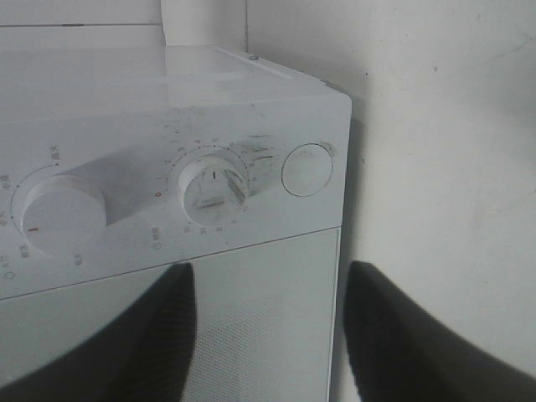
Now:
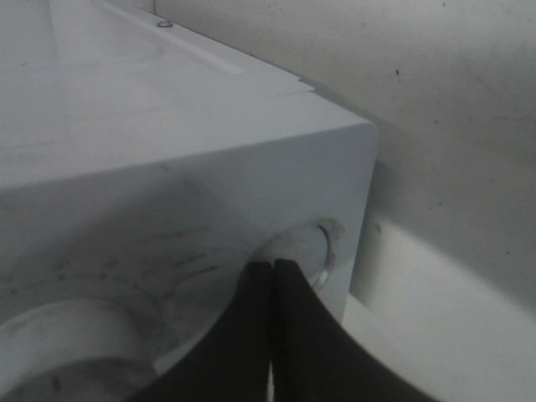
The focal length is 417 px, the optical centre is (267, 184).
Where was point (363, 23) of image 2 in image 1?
[352, 51]
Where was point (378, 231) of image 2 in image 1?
[363, 162]
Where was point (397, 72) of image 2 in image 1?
[366, 74]
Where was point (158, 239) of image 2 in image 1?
[249, 137]
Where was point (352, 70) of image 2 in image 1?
[349, 76]
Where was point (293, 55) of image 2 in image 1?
[322, 71]
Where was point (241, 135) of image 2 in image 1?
[284, 97]
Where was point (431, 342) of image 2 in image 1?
[387, 217]
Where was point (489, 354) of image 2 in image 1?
[408, 211]
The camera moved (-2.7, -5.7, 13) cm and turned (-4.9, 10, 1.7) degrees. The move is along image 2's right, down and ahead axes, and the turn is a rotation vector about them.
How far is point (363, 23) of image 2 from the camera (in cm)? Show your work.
In image 1: (352, 51)
Lens distortion: small
Corrected for the turn = (352, 51) rotated by (4.9, -10, -1.7) degrees = (275, 12)
Shift in x = 275 − 363 = -88 px
Pixels from centre = 275 − 267 = 8 px
Depth = (focal length × move right − pixels from centre × move ahead) / shift = (417 × (-2.7) − 8 × 13) / (-88) = (-1125.9 − 104) / (-88) = -1229.9 / (-88) = 14.0 cm
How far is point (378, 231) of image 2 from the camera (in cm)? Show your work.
In image 1: (363, 162)
Lens distortion: small
Corrected for the turn = (363, 162) rotated by (4.9, -10, -1.7) degrees = (288, 125)
Shift in y = 125 − 231 = -106 px
Pixels from centre = 125 − 184 = -59 px
Depth = (focal length × move down − pixels from centre × move ahead) / shift = (417 × (-5.7) − (-59) × 13) / (-106) = (-2376.9 − (-767)) / (-106) = -1609.9 / (-106) = 15.2 cm
